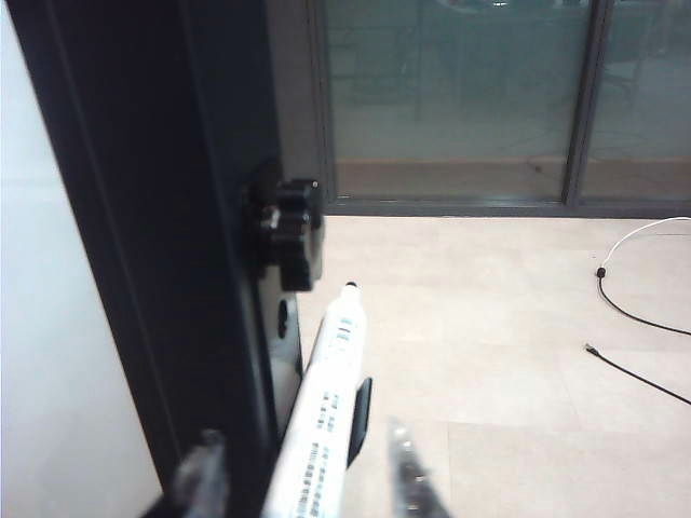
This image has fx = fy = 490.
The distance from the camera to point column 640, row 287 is 168.8 centimeters.
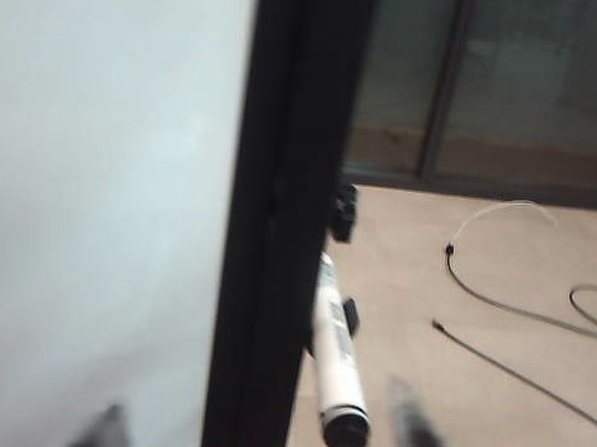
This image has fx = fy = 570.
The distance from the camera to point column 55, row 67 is 18.4 centimeters.
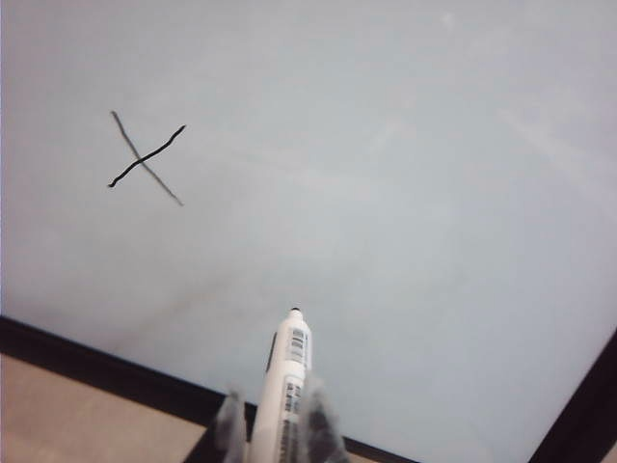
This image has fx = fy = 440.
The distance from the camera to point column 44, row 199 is 36.2 centimeters.
